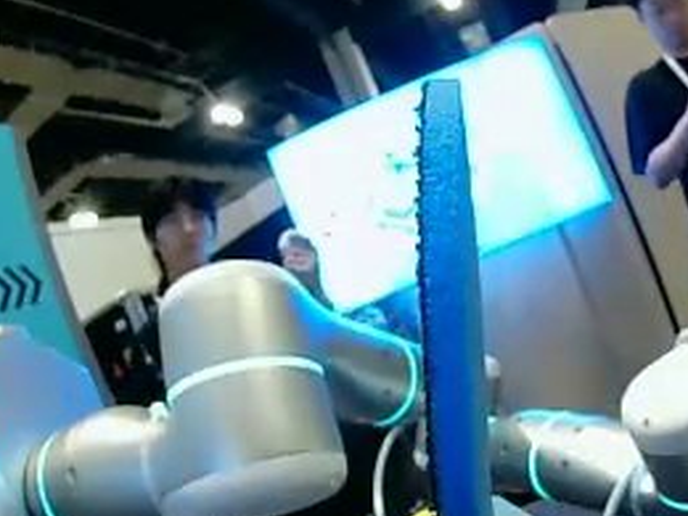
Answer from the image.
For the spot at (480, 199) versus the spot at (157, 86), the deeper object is the spot at (157, 86).
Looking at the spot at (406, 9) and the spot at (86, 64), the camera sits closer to the spot at (86, 64).
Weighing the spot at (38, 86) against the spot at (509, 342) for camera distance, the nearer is the spot at (509, 342).
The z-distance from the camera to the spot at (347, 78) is 5.7 metres.
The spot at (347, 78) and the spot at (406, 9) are 0.9 metres apart.
